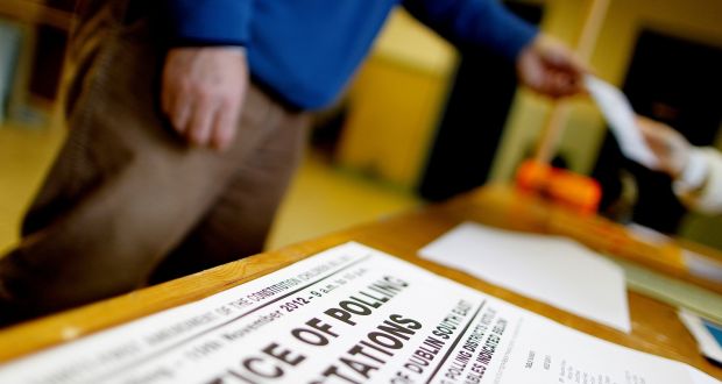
**Question:** In three-dimensional space, how far apart are the white envelope located at (621, 121) and the orange plastic object located at (560, 185)? Answer in a sentence.
**Answer:** It comes to 1.6 feet.

**Question:** Figure out whether the orange plastic object or the white envelope is nearer the camera. Tell me briefly.
**Answer:** The white envelope, I think.

